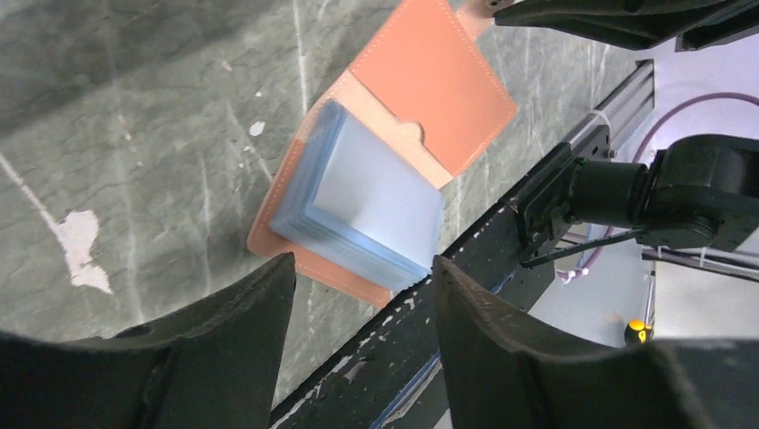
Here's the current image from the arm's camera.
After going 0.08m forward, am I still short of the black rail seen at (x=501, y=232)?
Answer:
Yes
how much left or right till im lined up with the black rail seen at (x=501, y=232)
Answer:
Measured left/right from the fingertips, the black rail seen at (x=501, y=232) sits 110mm to the right.
